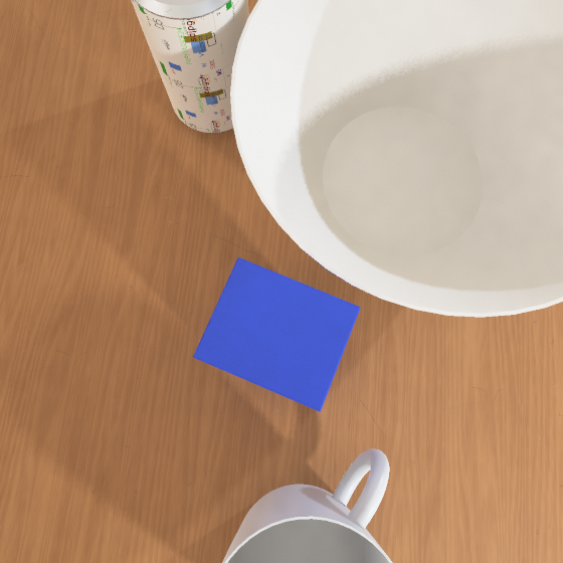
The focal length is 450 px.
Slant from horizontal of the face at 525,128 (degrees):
57
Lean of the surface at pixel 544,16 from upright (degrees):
26
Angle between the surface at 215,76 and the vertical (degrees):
0
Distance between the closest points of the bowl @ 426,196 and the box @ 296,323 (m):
0.011
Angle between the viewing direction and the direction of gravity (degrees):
12
